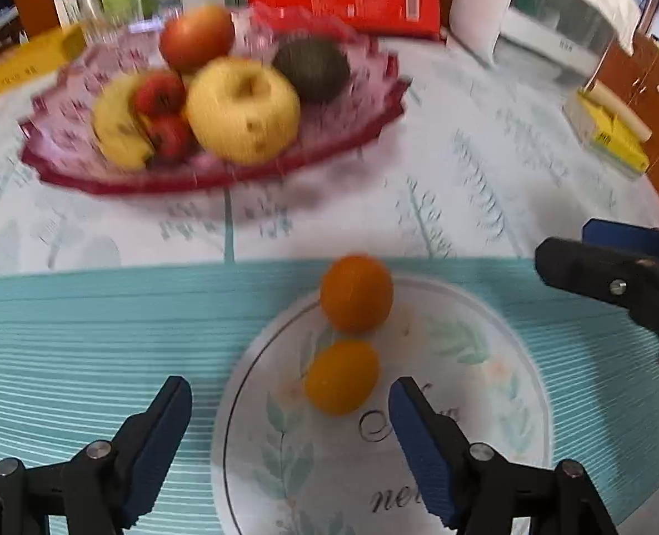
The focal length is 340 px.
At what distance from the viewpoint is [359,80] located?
23.5cm

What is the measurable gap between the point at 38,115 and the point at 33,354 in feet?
0.551

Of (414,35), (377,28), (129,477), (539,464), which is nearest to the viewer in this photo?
(129,477)

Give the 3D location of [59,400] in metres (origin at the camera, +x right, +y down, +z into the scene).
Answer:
(-0.147, 0.072, 0.134)

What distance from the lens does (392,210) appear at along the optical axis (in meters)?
0.233

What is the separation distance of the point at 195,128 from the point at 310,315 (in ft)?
0.430

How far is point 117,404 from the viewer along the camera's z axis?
141 millimetres

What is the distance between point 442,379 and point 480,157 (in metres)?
0.213

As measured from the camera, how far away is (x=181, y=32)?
210 millimetres

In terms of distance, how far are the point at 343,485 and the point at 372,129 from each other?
0.177m

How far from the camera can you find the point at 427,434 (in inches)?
3.26

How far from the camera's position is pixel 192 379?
15.6 cm

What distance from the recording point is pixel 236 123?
0.175 meters

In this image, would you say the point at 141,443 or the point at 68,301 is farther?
the point at 68,301

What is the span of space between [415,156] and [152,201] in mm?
206

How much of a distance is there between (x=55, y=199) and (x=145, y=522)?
237mm

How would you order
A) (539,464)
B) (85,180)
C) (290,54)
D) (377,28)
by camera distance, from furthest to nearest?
1. (377,28)
2. (290,54)
3. (539,464)
4. (85,180)

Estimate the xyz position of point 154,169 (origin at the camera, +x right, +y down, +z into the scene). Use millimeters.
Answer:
(-112, -66, 195)

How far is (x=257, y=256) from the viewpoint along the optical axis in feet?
0.650

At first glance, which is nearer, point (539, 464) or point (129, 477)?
point (129, 477)

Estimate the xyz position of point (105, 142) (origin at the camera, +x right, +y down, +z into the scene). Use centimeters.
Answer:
(-14.0, -8.5, 17.5)

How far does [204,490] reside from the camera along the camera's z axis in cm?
12.9

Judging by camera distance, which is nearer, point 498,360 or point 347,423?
point 347,423
